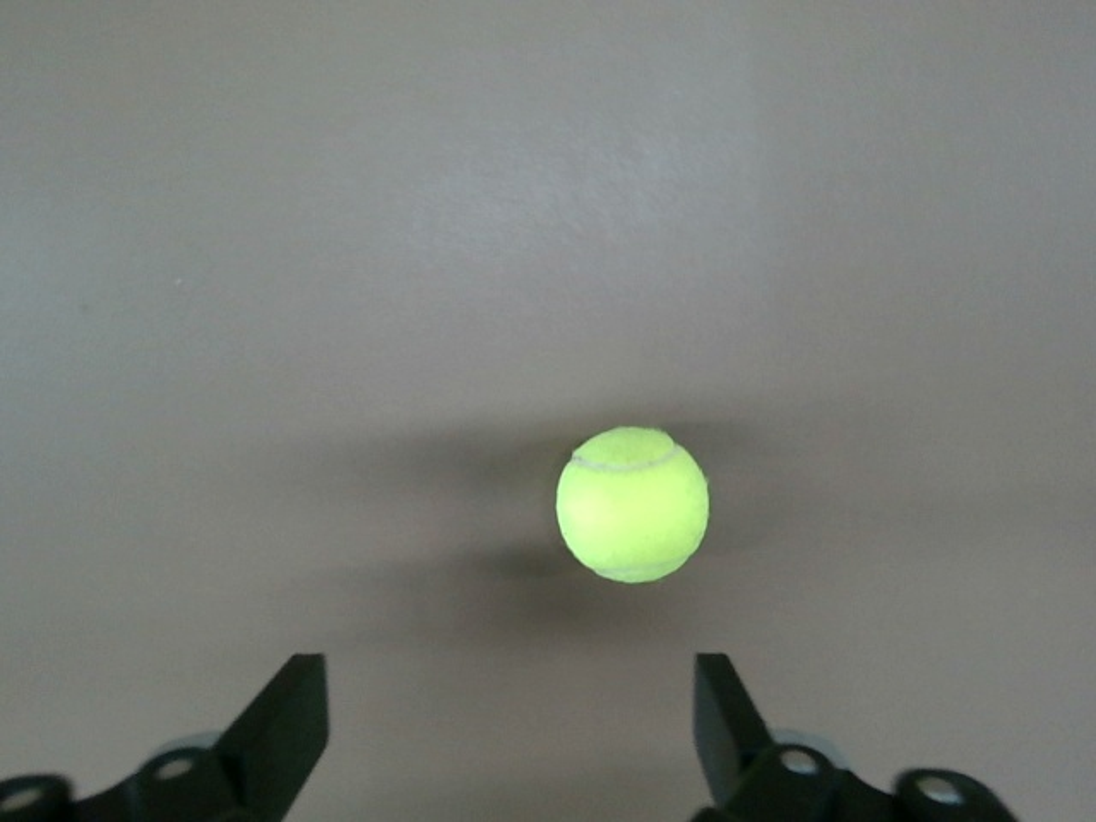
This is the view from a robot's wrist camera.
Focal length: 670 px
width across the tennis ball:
62 mm
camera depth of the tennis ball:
266 mm
